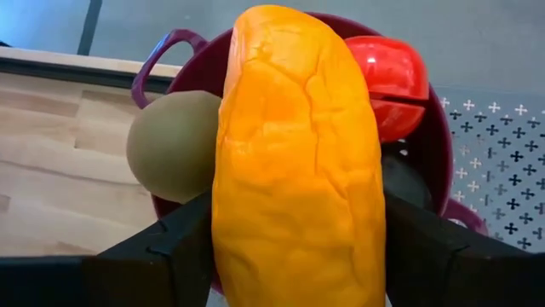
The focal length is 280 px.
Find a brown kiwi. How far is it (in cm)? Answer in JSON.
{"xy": [174, 145], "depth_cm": 11.2}
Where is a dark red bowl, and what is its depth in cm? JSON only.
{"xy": [430, 162], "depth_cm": 13.3}
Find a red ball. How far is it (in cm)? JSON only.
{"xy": [387, 72], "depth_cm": 11.7}
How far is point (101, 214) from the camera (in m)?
0.378
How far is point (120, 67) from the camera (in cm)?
38.9
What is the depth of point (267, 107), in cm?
7.4
